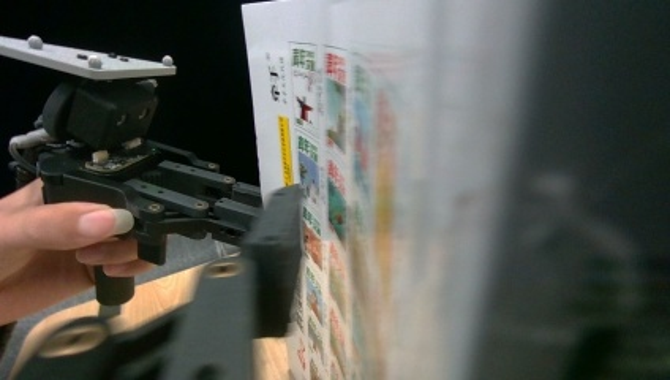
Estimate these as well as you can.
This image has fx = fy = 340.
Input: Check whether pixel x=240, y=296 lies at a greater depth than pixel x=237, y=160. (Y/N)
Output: N
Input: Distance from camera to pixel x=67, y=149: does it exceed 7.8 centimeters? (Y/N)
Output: Y
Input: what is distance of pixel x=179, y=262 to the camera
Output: ~41.8 centimeters
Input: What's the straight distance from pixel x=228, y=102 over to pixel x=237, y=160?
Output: ~21.9 centimeters
